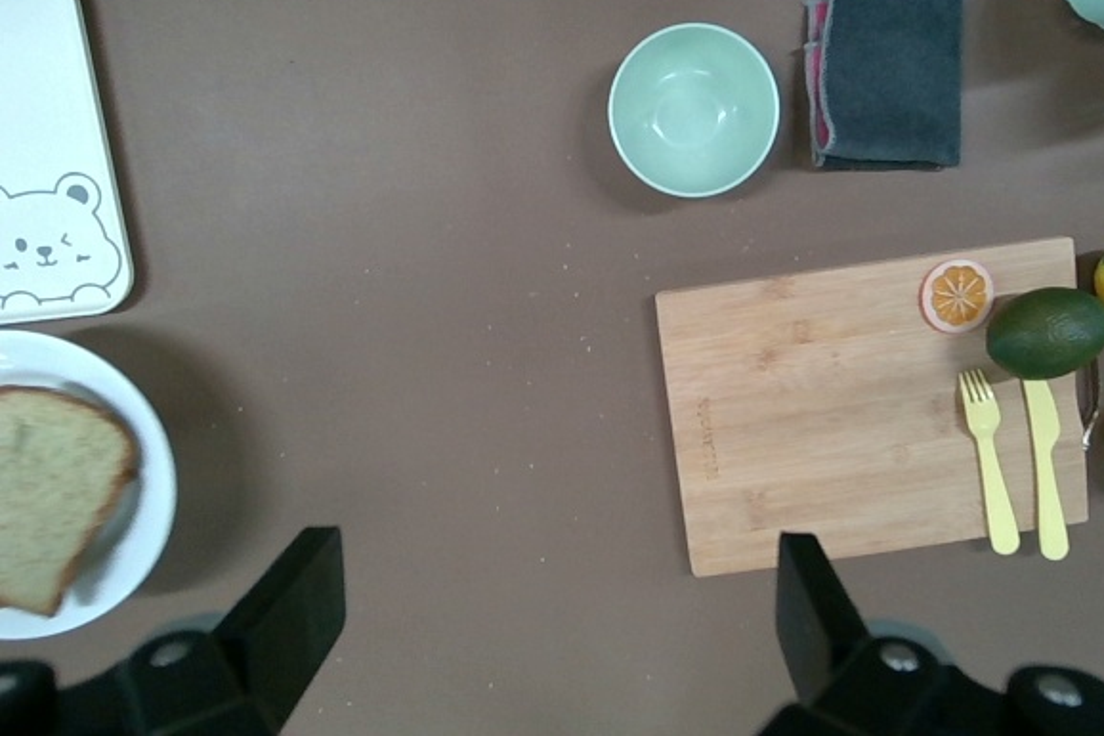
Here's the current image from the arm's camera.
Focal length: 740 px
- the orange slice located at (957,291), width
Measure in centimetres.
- ~5.7 centimetres
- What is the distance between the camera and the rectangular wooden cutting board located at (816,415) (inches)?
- ~23.2 inches
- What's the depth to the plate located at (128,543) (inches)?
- ~22.5 inches
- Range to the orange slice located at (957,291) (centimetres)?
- ~57.3 centimetres
